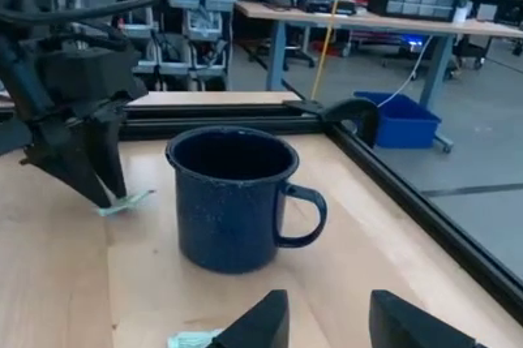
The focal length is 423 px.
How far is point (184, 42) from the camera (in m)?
1.927
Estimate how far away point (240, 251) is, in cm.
33.0
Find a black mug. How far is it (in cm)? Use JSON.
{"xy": [235, 199], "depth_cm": 29.9}
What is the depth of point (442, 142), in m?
2.742
